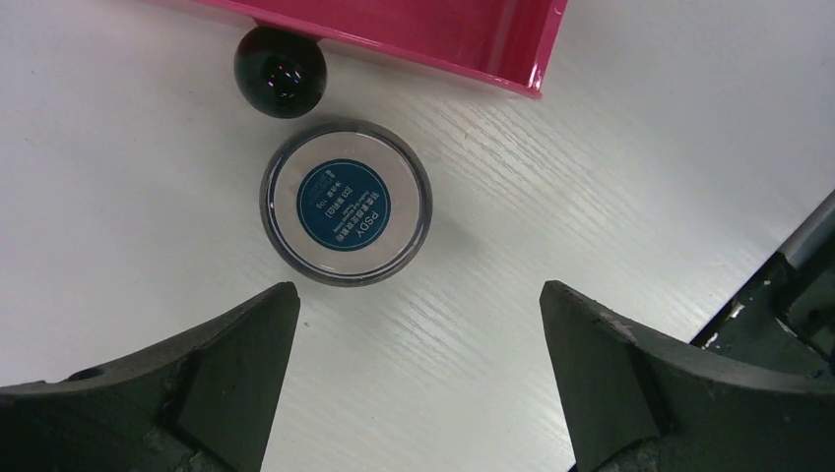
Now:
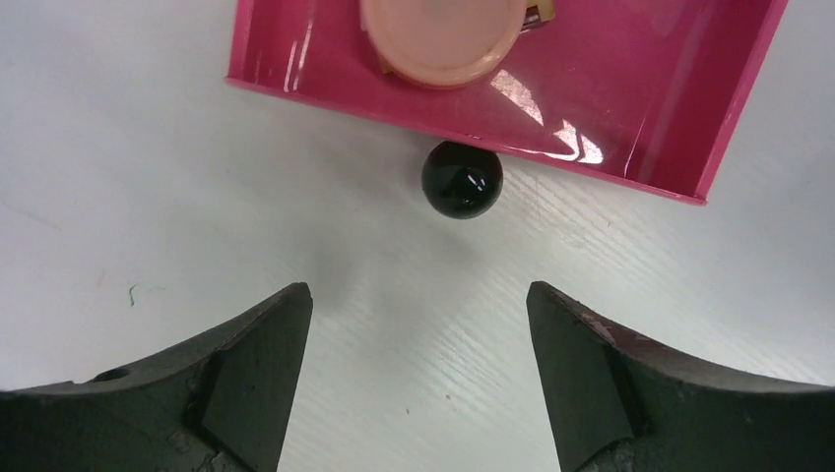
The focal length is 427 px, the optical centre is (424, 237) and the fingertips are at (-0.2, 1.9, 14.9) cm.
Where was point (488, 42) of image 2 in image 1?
out of view
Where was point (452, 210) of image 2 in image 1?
[275, 108]
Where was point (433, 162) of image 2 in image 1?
[242, 52]
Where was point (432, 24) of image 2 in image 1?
out of view
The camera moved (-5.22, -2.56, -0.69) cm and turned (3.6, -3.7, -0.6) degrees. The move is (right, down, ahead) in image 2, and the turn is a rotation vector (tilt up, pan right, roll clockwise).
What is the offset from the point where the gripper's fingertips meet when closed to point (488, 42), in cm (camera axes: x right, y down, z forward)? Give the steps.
Same point in image 1: out of view, so can't triangulate
Depth by eye: about 14.1 cm
Right of the camera = (x - centre x) * depth / focal length = (488 - 424) * 14.1 / 427 = 2.1 cm
Down from the camera = (y - centre y) * depth / focal length = (42 - 237) * 14.1 / 427 = -6.4 cm
Offset = (right, down, depth) - fingertips = (2.1, -6.4, 14.1) - (-0.2, 1.9, 14.9) = (2.3, -8.3, -0.8) cm
Between the fingers? no
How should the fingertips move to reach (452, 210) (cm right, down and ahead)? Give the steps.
Same point in image 1: (275, 108)
Lens distortion: small
Corrected for the turn = (275, 108) rotated by (-3.6, 3.7, 0.6) degrees = (309, 138)
Shift in x = 309 - 452 = -143 px
Pixels from centre = 309 - 424 = -115 px
Depth = (focal length * move right - pixels from centre * move ahead) / shift = (427 * (-5.22) - (-115) * (-0.69)) / (-143) = (-2228.94 - 79.35) / (-143) = -2308.29 / (-143) = 16.1 cm
Right of the camera = (x - centre x) * depth / focal length = (452 - 424) * 16.1 / 427 = 1.1 cm
Down from the camera = (y - centre y) * depth / focal length = (210 - 237) * 16.1 / 427 = -1.0 cm
Offset = (right, down, depth) - fingertips = (1.1, -1.0, 16.1) - (-0.2, 1.9, 14.9) = (1.3, -2.9, 1.2) cm
Between the fingers? no
